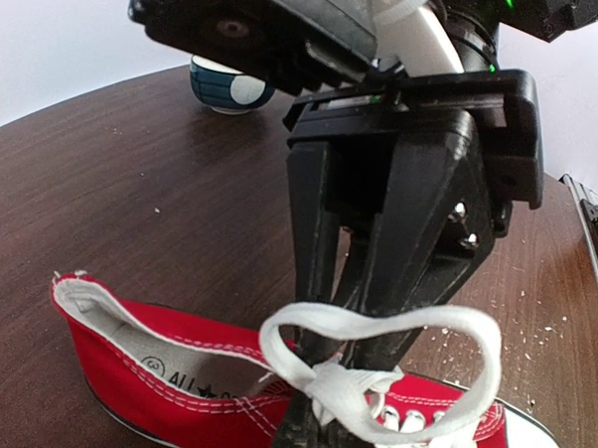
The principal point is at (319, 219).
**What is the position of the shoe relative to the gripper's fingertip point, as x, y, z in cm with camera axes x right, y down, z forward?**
(-5.1, 0.8, 1.7)

